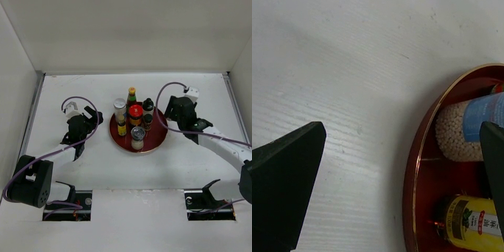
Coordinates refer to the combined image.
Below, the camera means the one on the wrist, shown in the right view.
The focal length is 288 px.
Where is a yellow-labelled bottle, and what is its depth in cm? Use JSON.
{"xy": [474, 228], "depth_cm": 22.3}
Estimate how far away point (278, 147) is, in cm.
10.4
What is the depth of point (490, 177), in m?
0.131
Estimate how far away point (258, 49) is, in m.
0.203
